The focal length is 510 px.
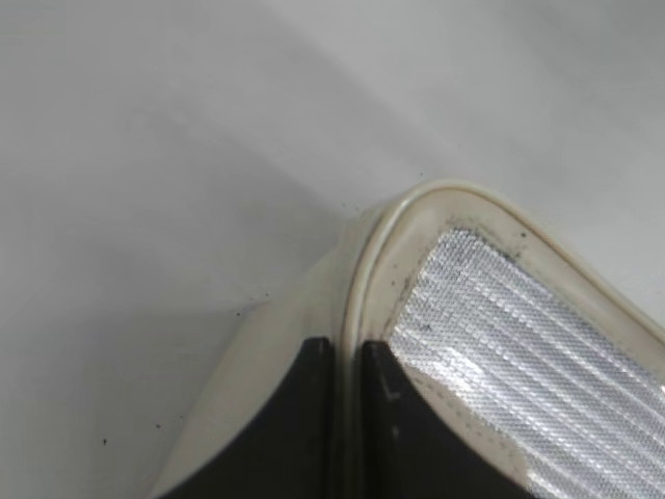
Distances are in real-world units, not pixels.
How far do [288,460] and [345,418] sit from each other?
0.126ft

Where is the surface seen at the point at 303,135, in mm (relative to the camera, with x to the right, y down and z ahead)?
(-16, -54, 283)

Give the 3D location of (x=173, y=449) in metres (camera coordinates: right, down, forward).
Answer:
(-0.066, 0.090, 0.214)

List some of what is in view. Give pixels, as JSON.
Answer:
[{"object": "grey window", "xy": [519, 334]}, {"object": "cream rim piping", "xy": [365, 261]}]

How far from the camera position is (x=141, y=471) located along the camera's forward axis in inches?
8.20

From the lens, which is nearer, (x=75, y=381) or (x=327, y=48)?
(x=75, y=381)

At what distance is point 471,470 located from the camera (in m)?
0.069

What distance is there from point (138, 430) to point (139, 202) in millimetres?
101

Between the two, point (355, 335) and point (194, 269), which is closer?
point (355, 335)

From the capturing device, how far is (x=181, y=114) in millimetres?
260

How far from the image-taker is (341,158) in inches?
11.28

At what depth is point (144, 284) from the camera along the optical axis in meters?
0.231

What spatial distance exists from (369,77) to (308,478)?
0.273 metres

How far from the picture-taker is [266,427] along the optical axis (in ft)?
0.261

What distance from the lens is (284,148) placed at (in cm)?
27.7

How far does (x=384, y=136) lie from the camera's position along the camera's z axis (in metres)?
0.299

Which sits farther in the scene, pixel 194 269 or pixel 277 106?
pixel 277 106

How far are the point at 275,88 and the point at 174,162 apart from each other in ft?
0.238
